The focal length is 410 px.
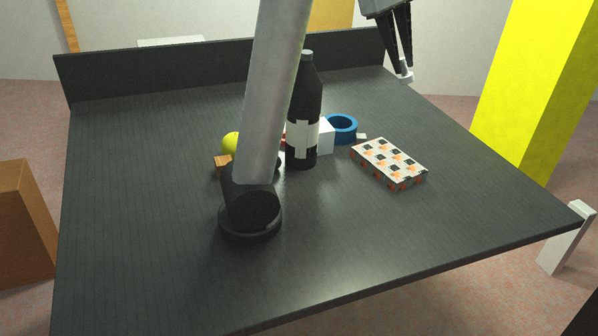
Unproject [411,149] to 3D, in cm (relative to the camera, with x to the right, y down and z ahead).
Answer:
(32.8, -5.4, 120.1)

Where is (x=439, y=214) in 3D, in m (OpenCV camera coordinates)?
(0.336, 0.111, 0.982)

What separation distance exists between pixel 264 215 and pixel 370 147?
0.43m

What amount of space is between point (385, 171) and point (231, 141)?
407 mm

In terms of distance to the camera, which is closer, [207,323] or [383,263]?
[207,323]

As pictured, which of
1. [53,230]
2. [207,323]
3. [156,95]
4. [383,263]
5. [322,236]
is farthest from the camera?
[53,230]

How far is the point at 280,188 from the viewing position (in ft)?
3.40

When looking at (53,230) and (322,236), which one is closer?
(322,236)

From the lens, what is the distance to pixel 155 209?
0.95m

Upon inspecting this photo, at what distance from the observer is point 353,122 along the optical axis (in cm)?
121.8

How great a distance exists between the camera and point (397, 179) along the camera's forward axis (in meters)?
1.03

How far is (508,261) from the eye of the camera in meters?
2.03

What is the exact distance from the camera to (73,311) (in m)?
0.74

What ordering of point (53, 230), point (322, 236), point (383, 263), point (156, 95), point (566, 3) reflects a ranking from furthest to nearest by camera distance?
point (53, 230), point (566, 3), point (156, 95), point (322, 236), point (383, 263)

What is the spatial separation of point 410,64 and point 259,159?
0.35m

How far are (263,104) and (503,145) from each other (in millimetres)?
1838

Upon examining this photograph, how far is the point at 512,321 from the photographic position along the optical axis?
176.4cm

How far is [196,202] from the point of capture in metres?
0.98

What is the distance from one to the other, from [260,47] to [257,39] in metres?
0.01

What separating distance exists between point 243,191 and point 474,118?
6.225ft

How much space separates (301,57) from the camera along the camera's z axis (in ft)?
3.10

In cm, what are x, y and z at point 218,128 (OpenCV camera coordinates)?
(-24.4, -12.1, 125.0)
